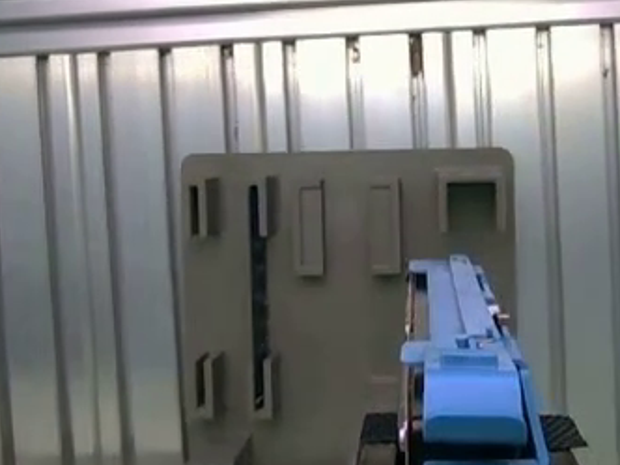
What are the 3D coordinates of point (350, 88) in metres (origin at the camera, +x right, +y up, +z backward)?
(0.026, 0.091, -0.466)

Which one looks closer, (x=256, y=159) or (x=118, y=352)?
(x=256, y=159)

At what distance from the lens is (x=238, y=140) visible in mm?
479

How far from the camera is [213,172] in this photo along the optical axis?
474mm

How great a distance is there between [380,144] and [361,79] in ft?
0.14

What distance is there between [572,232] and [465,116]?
9.9 centimetres

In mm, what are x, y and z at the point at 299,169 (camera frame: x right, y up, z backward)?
(-6, 40, -464)

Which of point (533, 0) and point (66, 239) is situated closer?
point (533, 0)

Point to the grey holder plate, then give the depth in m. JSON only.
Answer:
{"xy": [346, 247], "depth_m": 0.463}

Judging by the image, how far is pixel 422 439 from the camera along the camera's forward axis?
13.6 cm

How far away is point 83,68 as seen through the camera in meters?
0.49

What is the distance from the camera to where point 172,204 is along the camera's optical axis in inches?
19.35

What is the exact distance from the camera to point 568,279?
453mm

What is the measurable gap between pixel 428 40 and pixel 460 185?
0.09m

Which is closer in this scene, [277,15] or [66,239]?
[277,15]

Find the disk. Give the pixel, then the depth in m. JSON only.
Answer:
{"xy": [467, 389], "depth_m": 0.136}

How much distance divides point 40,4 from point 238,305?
0.23 metres

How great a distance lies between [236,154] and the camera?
1.549 feet

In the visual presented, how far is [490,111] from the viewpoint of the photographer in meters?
0.45
